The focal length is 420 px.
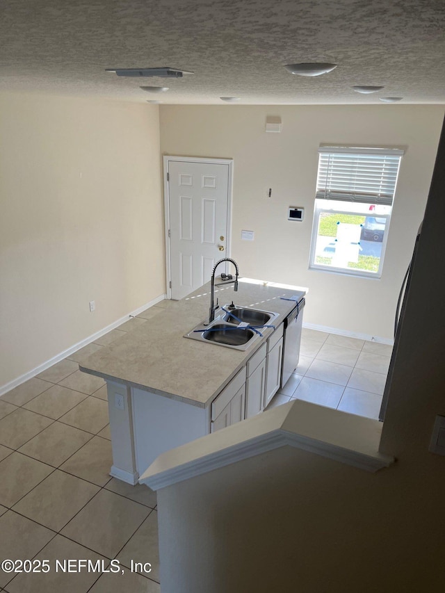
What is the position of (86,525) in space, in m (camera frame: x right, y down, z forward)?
(-0.89, 1.49, 2.71)

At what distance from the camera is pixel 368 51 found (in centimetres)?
111

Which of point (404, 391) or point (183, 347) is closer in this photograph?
point (404, 391)

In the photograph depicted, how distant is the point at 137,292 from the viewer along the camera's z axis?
5.80 m

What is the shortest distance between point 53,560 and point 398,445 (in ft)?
7.67

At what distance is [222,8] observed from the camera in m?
0.73

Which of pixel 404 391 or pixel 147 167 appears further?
pixel 147 167

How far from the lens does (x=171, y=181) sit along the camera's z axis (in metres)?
5.83

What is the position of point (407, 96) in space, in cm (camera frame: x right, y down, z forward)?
(130, -141, 292)

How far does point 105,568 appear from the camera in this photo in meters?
2.46

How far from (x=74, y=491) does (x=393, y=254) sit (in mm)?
4091

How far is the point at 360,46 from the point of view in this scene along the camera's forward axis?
1030 millimetres

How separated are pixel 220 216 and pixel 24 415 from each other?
11.1 ft

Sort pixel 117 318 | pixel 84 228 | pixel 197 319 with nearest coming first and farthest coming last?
pixel 197 319
pixel 84 228
pixel 117 318

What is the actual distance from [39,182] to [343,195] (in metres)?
3.34

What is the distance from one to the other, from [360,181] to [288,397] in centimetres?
263

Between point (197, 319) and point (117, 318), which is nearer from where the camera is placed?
point (197, 319)

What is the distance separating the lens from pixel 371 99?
332cm

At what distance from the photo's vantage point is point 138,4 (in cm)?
72

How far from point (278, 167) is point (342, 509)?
454 centimetres

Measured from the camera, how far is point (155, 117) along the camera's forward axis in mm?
5566

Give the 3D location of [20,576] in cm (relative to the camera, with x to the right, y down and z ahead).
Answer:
(-117, 162, 241)

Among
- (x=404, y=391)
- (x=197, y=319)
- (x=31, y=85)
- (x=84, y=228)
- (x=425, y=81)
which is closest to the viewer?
(x=404, y=391)
